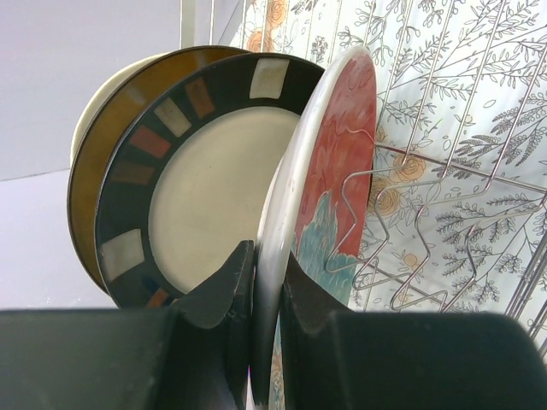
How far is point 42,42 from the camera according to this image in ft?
1.007

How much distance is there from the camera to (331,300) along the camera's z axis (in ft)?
0.272

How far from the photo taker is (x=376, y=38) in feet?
0.906

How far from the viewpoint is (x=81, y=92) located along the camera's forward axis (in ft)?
1.243

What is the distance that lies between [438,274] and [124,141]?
272 millimetres

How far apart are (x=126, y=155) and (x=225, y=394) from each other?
14.6cm

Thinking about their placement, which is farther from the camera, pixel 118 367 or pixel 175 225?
pixel 175 225

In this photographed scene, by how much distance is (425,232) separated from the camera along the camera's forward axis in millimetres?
292

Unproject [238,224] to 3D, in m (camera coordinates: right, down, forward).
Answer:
(-0.022, 0.012, 0.257)

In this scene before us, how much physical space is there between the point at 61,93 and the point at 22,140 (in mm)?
81

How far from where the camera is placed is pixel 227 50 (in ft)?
0.748

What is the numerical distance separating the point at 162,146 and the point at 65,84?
248 mm

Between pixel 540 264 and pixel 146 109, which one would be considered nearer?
pixel 146 109

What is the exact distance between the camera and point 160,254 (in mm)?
225

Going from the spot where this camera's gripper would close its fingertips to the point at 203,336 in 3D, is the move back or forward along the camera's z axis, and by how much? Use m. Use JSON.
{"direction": "back", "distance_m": 0.106}

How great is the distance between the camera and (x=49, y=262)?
402 millimetres

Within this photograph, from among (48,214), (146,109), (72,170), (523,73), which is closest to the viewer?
(146,109)

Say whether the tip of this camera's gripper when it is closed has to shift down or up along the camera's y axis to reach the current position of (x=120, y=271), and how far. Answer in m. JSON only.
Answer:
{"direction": "down", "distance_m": 0.021}

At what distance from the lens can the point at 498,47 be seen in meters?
0.224

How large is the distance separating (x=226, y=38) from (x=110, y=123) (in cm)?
24.1

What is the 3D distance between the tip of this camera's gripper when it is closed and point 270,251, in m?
0.040

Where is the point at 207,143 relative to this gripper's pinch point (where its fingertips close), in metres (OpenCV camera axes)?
(-0.037, -0.059, 0.064)

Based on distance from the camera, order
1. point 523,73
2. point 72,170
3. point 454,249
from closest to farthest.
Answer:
point 72,170 < point 523,73 < point 454,249

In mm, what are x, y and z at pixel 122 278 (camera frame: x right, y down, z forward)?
(-89, 43, 206)

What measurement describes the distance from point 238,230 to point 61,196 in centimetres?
32.4

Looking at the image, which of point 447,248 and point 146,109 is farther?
point 447,248

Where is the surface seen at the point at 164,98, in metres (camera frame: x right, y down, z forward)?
(-0.054, -0.058, 0.177)
